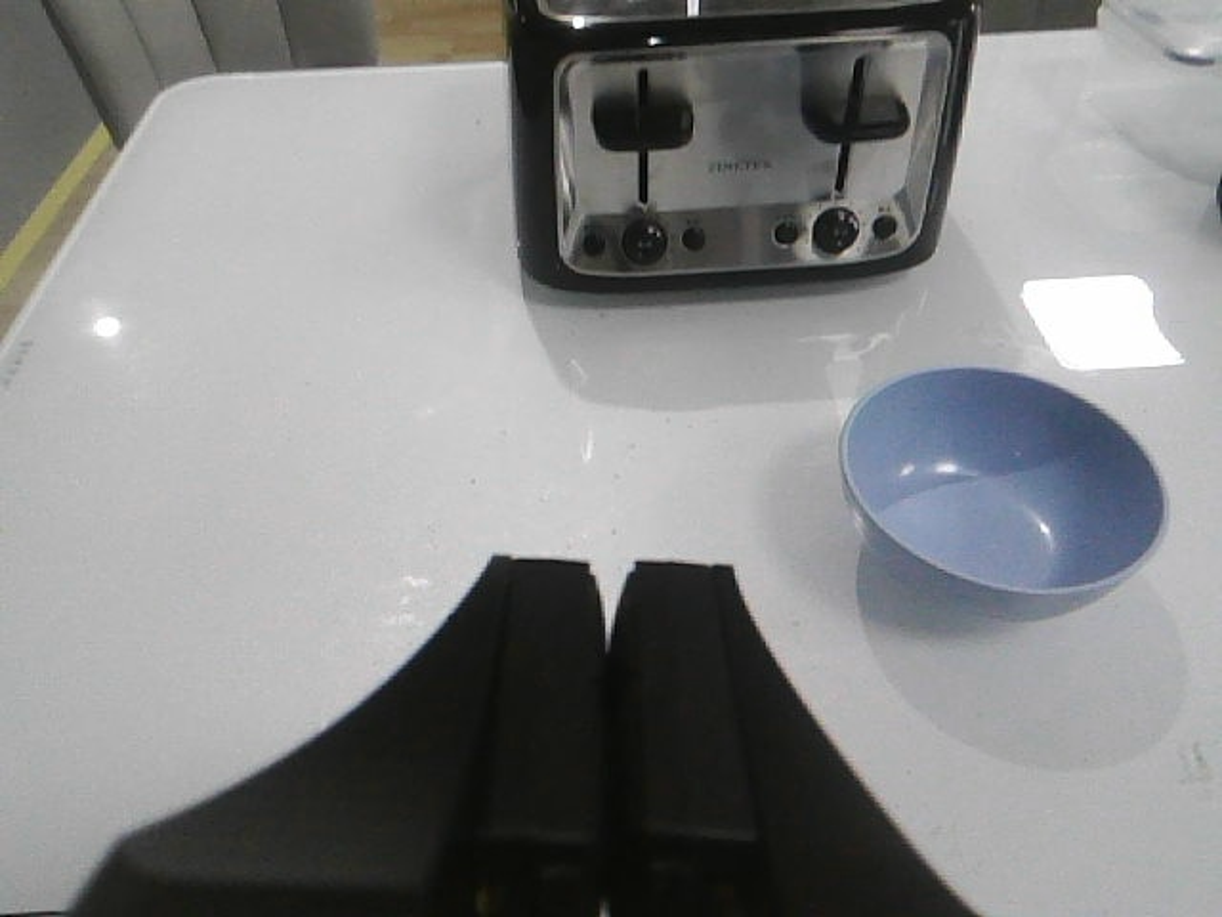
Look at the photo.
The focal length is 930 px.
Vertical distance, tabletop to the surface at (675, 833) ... 28.8 centimeters
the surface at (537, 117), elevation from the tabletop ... 12.5 centimeters
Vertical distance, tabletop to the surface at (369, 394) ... 0.0 centimeters
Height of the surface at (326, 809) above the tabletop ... 29.5 centimeters
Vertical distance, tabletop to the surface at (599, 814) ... 28.6 centimeters
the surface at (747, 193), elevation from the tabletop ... 7.1 centimeters
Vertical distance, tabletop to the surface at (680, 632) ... 27.5 centimeters
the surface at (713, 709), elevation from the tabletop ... 28.1 centimeters
